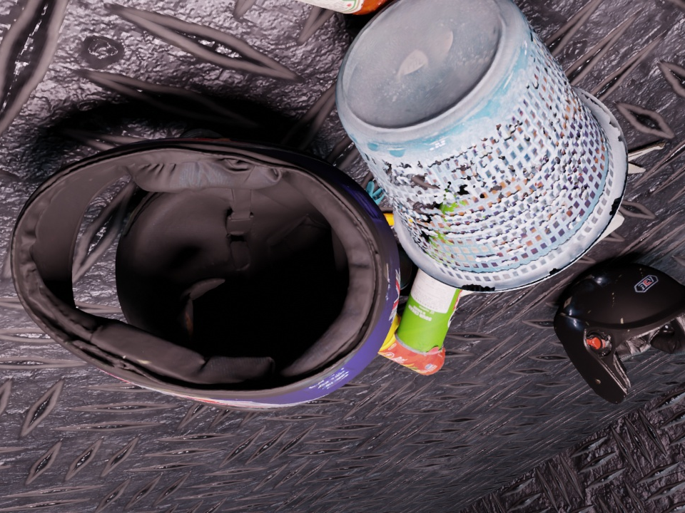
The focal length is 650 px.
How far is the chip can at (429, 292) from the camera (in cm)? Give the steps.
Edge pixels: (398, 208), (401, 344)
Physical span across the view ≈ 18.2 cm
Span in the image = sqrt((401 - 398)^2 + (344 - 208)^2) = 136 px
Depth = focal length * physical span / span in the image = 650 * 18.2 / 136 = 87.0 cm
